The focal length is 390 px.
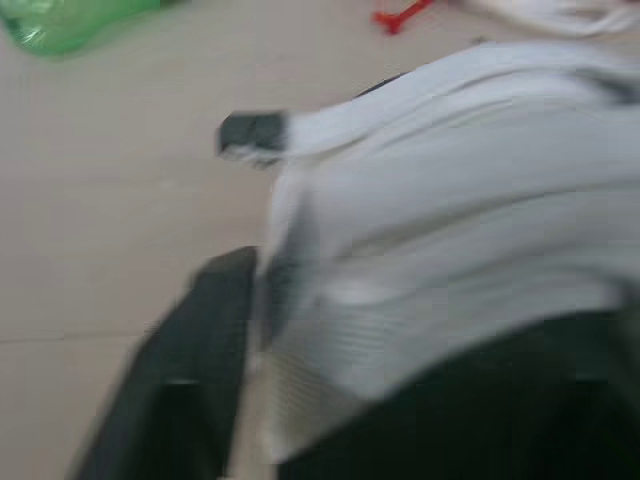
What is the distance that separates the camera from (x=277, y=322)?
3.31 inches

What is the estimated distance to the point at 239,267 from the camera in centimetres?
8.1

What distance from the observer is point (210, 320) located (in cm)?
6.7

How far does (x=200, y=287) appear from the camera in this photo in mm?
76

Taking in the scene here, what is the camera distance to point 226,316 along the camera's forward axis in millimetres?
69

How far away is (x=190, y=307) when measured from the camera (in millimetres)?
71

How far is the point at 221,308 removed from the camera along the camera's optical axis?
7.0 cm

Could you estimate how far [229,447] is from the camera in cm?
6.6

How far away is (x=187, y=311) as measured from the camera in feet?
0.229

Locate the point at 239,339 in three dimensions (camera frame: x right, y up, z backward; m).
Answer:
(-0.014, -0.017, -0.068)
